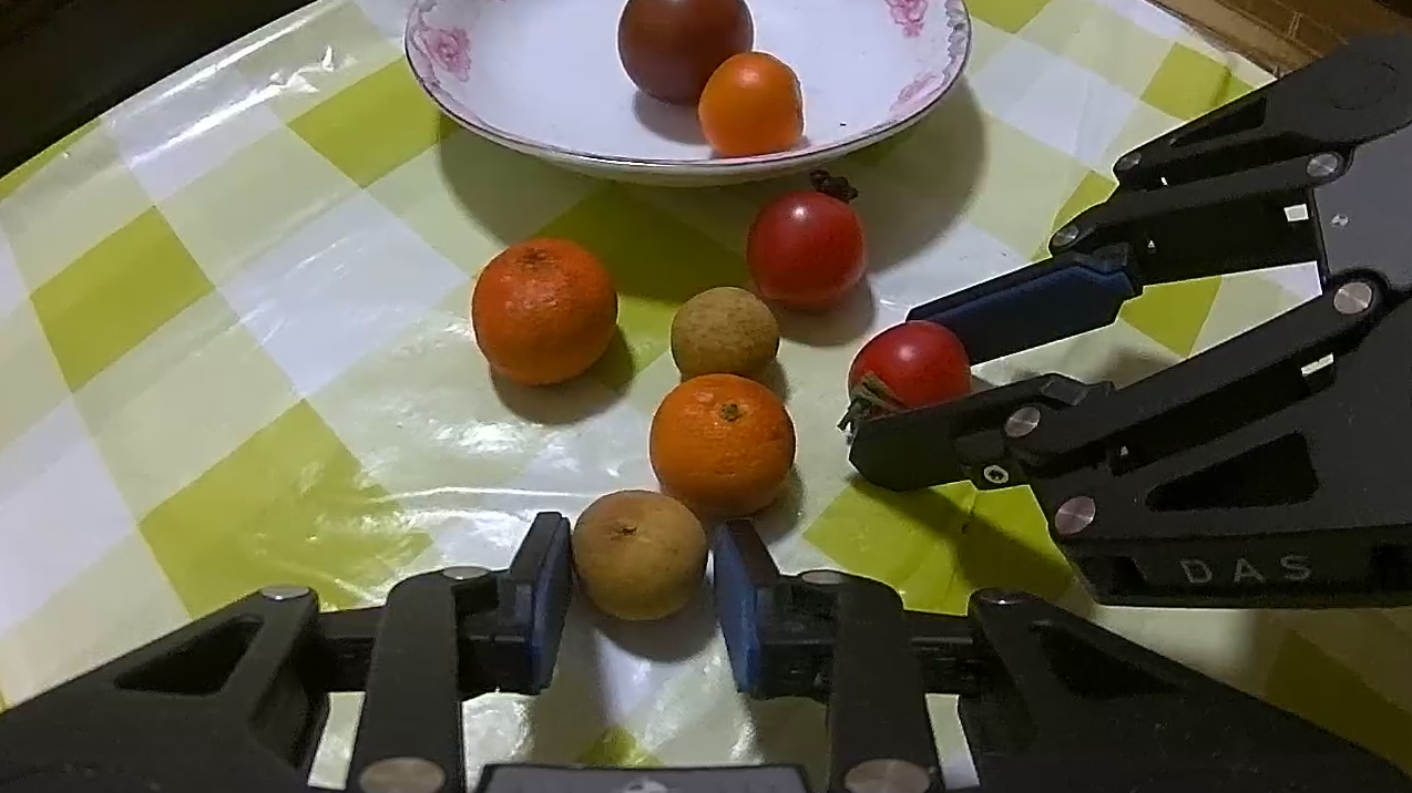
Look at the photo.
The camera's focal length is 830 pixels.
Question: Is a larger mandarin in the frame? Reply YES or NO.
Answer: YES

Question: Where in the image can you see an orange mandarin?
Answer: 722,443

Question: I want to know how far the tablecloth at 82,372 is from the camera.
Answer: approx. 0.199 metres

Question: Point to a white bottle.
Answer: not in frame

